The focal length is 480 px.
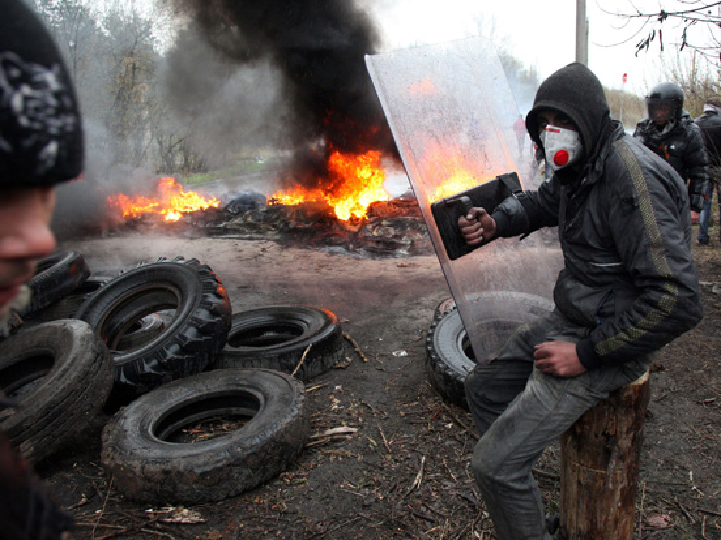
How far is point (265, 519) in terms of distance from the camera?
9.63 ft

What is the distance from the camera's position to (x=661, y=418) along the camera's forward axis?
12.3ft

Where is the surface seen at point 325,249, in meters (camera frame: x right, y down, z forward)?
(-0.71, -0.42, 9.90)

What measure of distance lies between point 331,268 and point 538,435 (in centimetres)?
663

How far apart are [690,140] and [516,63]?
1245 inches

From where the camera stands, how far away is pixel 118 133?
64.2ft

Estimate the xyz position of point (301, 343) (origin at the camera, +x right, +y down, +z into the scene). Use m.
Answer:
(-0.58, 0.72, 4.68)

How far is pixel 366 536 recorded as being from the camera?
279 centimetres

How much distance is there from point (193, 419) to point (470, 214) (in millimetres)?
2781

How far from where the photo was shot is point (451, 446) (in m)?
3.54

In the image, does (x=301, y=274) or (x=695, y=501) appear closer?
(x=695, y=501)

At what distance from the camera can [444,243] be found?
9.20ft

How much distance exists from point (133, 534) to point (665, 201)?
3.31m

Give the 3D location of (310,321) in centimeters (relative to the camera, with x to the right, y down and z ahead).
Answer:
(-55, 57, 531)

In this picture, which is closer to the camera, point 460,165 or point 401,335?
point 460,165

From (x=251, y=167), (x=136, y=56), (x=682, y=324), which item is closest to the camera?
(x=682, y=324)

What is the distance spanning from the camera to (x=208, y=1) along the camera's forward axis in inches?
550

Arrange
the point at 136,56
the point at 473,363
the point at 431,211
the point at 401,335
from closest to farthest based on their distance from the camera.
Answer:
the point at 431,211
the point at 473,363
the point at 401,335
the point at 136,56

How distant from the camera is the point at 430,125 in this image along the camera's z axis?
297cm

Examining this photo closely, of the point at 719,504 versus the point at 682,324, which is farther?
the point at 719,504

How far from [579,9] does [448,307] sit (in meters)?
6.27

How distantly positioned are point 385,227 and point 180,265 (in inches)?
224

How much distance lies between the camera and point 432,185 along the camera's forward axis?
2.96m
